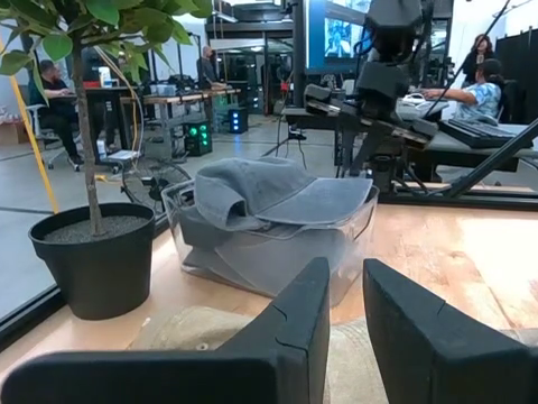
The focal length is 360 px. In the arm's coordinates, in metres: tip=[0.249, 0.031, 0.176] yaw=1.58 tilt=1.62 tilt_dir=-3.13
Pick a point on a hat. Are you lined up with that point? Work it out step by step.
Hat: at (271, 191)
Spot straight below the gripper: below the picture
Error right in the picture: about -0.054 m
Error up in the picture: about 0.325 m
Picture right, in the arm's axes = (cos(yaw), sin(yaw)) = (cos(1.58), sin(1.58)) = (-0.009, 1.000)
Picture up, in the arm's axes = (-sin(yaw), cos(yaw)) = (-1.000, -0.009)
Move = error right * picture right + error up * picture up = -0.054 * (-0.009, 1.000) + 0.325 * (-1.000, -0.009) = (-0.325, -0.057) m
Goal = tip + move = (0.249, 0.031) + (-0.325, -0.057) = (-0.076, -0.026) m
Distance to move = sqrt((-0.325)^2 + (-0.057)^2) = 0.330 m
Lined up (within 0.02 m)? 0.330 >= 0.02, so no
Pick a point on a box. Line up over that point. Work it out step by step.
Box: at (283, 256)
Spot straight below the gripper: below the picture
Error right in the picture: about -0.036 m
Error up in the picture: about 0.247 m
Picture right, in the arm's axes = (cos(yaw), sin(yaw)) = (cos(1.58), sin(1.58)) = (-0.009, 1.000)
Picture up, in the arm's axes = (-sin(yaw), cos(yaw)) = (-1.000, -0.009)
Move = error right * picture right + error up * picture up = -0.036 * (-0.009, 1.000) + 0.247 * (-1.000, -0.009) = (-0.247, -0.038) m
Goal = tip + move = (0.249, 0.031) + (-0.247, -0.038) = (0.002, -0.007) m
Distance to move = sqrt((-0.247)^2 + (-0.038)^2) = 0.250 m
Lined up already (within 0.02 m)? 0.250 >= 0.02, so no
